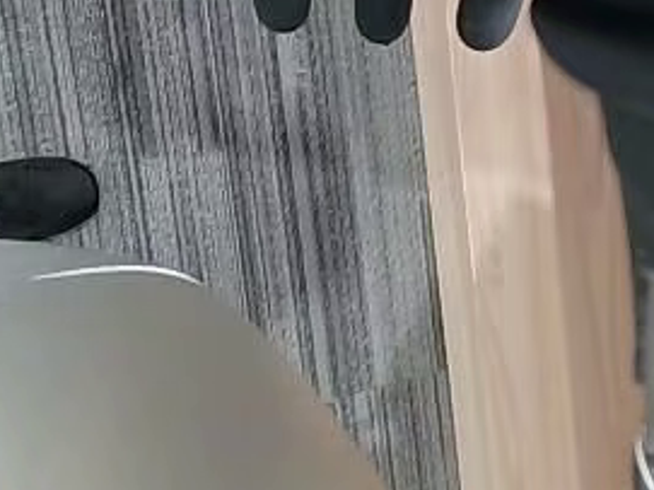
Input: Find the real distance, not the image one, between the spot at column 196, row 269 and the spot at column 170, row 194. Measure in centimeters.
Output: That's roughly 6.9 cm.
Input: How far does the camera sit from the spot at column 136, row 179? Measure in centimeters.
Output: 63.3 cm.
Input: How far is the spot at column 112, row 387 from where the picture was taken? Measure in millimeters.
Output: It's 119 mm away.
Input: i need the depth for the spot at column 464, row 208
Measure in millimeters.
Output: About 707 mm.
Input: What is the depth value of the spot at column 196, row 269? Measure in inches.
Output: Depth: 26.0 in.
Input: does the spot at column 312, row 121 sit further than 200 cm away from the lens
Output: no
